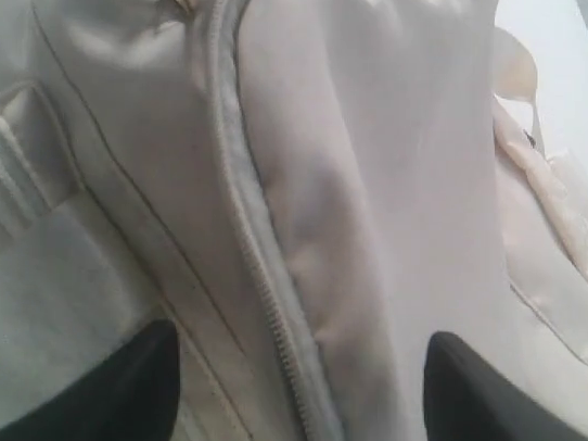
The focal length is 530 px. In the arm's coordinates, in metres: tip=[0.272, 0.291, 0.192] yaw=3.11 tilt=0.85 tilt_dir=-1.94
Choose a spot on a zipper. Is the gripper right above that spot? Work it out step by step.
Zipper: pixel (264, 279)
Going straight down, the gripper lands at: (303, 368)
Gap right in the image ≈ -0.011 m
Gap up in the image ≈ 0.019 m
Image right, in the arm's axes = (cos(yaw), sin(yaw)) = (cos(3.11), sin(3.11)) = (-1.000, 0.032)
Image up, in the arm's axes = (-sin(yaw), cos(yaw)) = (-0.032, -1.000)
Move = gap right × image right + gap up × image up = -0.011 × (-1.000, 0.032) + 0.019 × (-0.032, -1.000) = (0.010, -0.019) m
New position = tip + move = (0.272, 0.291) + (0.010, -0.019) = (0.282, 0.272) m
Length of the move = √(0.010² + (-0.019)²) = 0.021 m
Lined up (within 0.02 m)? 0.021 ≥ 0.02, so no
